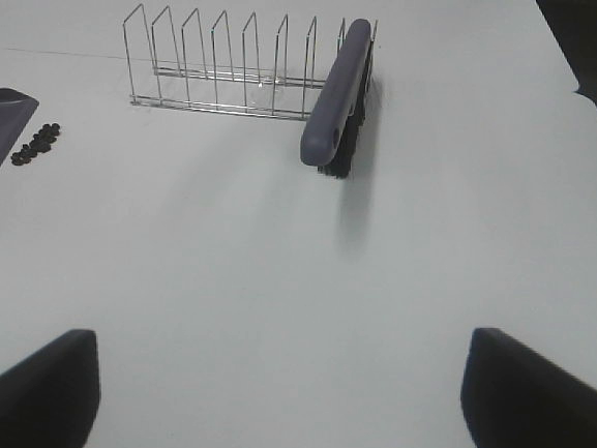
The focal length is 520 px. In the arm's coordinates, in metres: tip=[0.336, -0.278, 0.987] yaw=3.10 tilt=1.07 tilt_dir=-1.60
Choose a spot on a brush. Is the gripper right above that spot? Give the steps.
Brush: at (338, 93)
Spot straight below the gripper: below the picture
Error right in the picture: about 0.054 m
Error up in the picture: about 0.335 m
Picture right, in the arm's axes = (cos(yaw), sin(yaw)) = (cos(3.10), sin(3.10)) = (-0.999, 0.042)
Picture up, in the arm's axes = (-sin(yaw), cos(yaw)) = (-0.042, -0.999)
Move = error right * picture right + error up * picture up = 0.054 * (-0.999, 0.042) + 0.335 * (-0.042, -0.999) = (-0.068, -0.332) m
Goal = tip + move = (0.336, -0.278) + (-0.068, -0.332) = (0.268, -0.610) m
Distance to move = sqrt((-0.068)^2 + (-0.332)^2) = 0.339 m
Lined up (within 0.02 m)? 0.339 >= 0.02, so no
